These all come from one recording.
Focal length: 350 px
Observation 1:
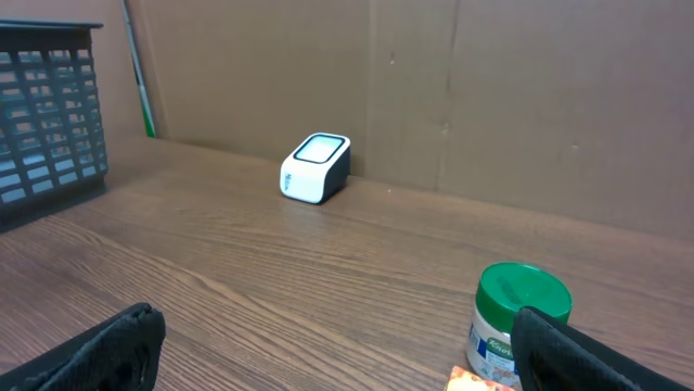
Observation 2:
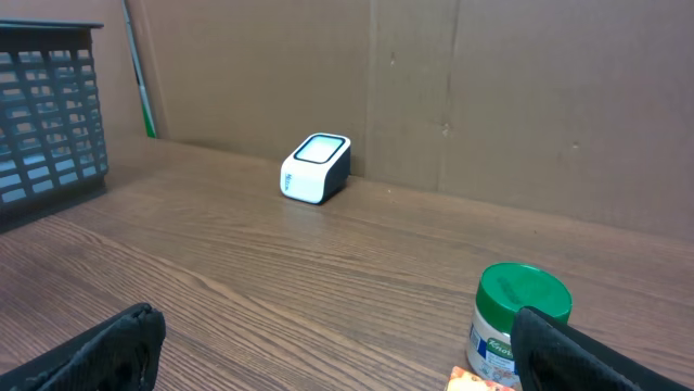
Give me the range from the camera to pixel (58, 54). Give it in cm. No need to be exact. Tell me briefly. Roughly 50 cm.
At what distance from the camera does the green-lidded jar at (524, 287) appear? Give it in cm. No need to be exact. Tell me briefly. 27 cm, roughly.
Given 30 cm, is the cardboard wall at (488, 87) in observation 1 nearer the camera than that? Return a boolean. False
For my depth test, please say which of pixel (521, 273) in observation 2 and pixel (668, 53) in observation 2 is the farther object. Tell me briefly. Pixel (668, 53) in observation 2, I'd say.
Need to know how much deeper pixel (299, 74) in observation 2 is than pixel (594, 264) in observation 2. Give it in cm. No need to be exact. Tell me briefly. Estimated 26 cm.
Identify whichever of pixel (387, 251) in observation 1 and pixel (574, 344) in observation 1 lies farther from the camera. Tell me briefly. Probably pixel (387, 251) in observation 1.
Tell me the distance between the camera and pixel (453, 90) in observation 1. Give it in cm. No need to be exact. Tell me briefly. 57 cm or so.
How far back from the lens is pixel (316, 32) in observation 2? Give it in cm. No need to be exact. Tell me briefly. I'd say 65 cm.
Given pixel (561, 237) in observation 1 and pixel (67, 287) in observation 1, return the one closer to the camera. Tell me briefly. pixel (67, 287) in observation 1
